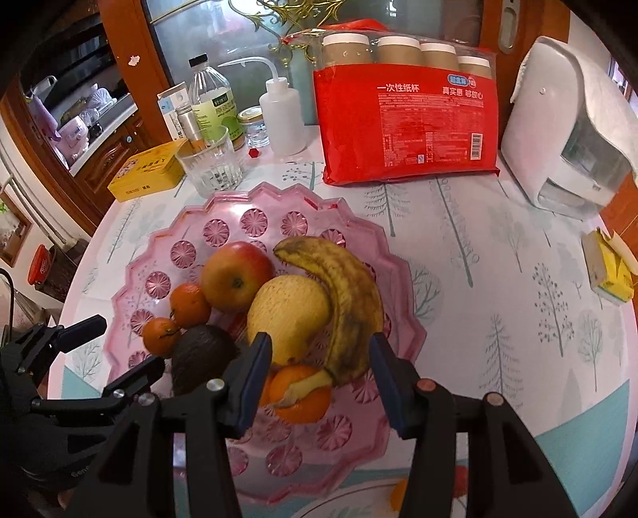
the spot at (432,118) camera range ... 0.23 metres.
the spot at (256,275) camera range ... 0.20 metres.
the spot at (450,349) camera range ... 0.21 metres.
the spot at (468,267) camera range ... 0.24 metres.
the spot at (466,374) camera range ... 0.19 metres.
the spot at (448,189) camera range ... 0.30 metres.
